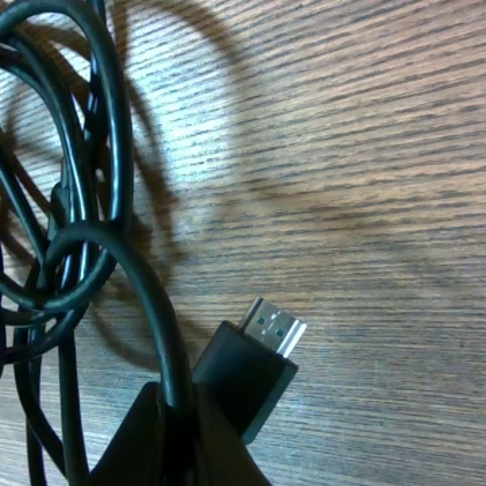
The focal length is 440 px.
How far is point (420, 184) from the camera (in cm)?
10.8
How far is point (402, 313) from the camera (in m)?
0.12
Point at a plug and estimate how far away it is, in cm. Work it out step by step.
Location: (245, 370)
Edge pixels: (211, 342), (283, 388)
Size in pixels = sqrt((283 - 211)^2 + (388 - 342)^2) = 85 px
Actual size ≈ 2.0 cm
Depth = focal length * actual size / size in pixels = 440 * 2.0 / 85 = 10.4 cm
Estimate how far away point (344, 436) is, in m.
0.14
